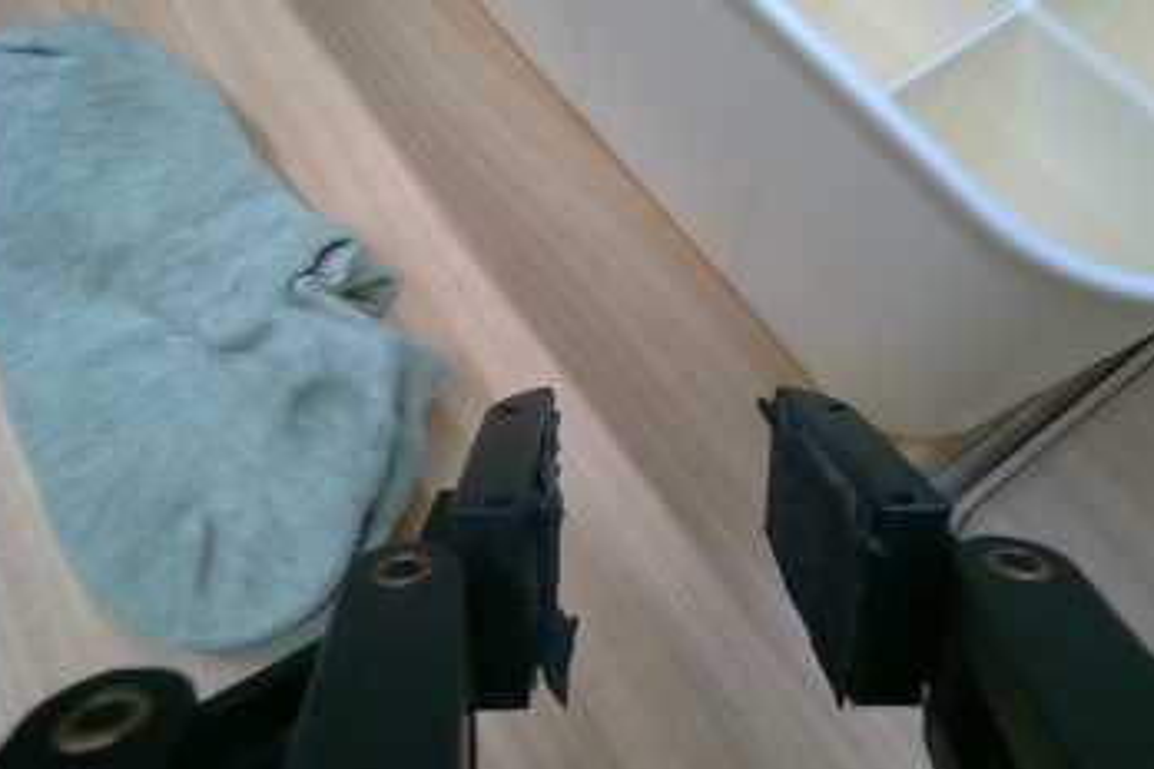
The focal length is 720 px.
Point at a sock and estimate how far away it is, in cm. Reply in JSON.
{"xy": [213, 389], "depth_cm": 15.2}
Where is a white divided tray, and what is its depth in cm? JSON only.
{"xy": [1009, 154], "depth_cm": 17.9}
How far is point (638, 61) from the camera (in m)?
0.135
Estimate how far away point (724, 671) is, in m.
0.140
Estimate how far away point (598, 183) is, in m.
0.179
